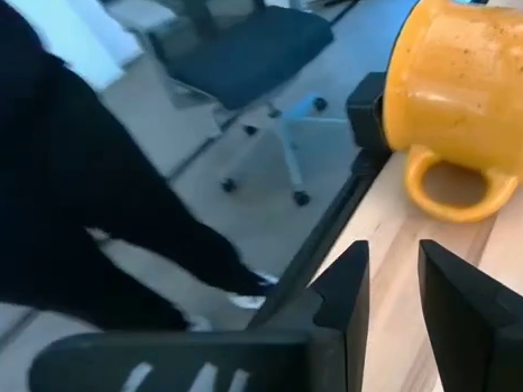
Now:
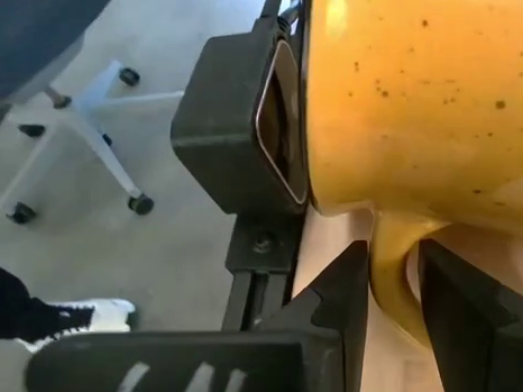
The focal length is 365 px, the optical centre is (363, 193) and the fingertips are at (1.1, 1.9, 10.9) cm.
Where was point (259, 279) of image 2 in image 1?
[360, 178]
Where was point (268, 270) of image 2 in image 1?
[365, 174]
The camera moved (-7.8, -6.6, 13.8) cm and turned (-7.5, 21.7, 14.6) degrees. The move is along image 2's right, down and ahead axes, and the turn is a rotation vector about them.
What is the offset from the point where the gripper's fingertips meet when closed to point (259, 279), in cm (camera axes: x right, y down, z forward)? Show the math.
Same point in image 1: (360, 178)
Lens distortion: small
Without the rotation = (360, 178) rotated by (7.5, -21.7, -14.6) degrees = (204, 147)
Disparity in y = 147 - 279 = -132 px
Pixels from centre = 147 - 193 = -46 px
Depth = (focal length × move down - pixels from centre × move ahead) / disparity = (365 × (-6.6) - (-46) × 13.8) / (-132) = (-2409 - (-634.8)) / (-132) = -1774.2 / (-132) = 13.4 cm
Right of the camera = (x - centre x) × depth / focal length = (259 - 363) × 13.4 / 365 = -3.8 cm
Down from the camera = (y - centre y) × depth / focal length = (279 - 193) × 13.4 / 365 = 3.2 cm
From the fingertips = (right, down, depth) - fingertips = (-3.8, 3.2, 13.4) - (1.1, 1.9, 10.9) = (-4.9, 1.3, 2.5) cm
If I closed now, would that point be between the fingertips? no
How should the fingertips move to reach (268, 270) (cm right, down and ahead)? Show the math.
Same point in image 1: (365, 174)
Lens distortion: small
Without the rotation = (365, 174) rotated by (7.5, -21.7, -14.6) degrees = (208, 141)
Disparity in y = 141 - 270 = -129 px
Pixels from centre = 141 - 193 = -52 px
Depth = (focal length × move down - pixels from centre × move ahead) / disparity = (365 × (-6.6) - (-52) × 13.8) / (-129) = (-2409 - (-717.6)) / (-129) = -1691.4 / (-129) = 13.1 cm
Right of the camera = (x - centre x) × depth / focal length = (268 - 363) × 13.1 / 365 = -3.4 cm
Down from the camera = (y - centre y) × depth / focal length = (270 - 193) × 13.1 / 365 = 2.8 cm
From the fingertips = (right, down, depth) - fingertips = (-3.4, 2.8, 13.1) - (1.1, 1.9, 10.9) = (-4.5, 0.9, 2.2) cm
If I closed now, would that point be between the fingertips? no
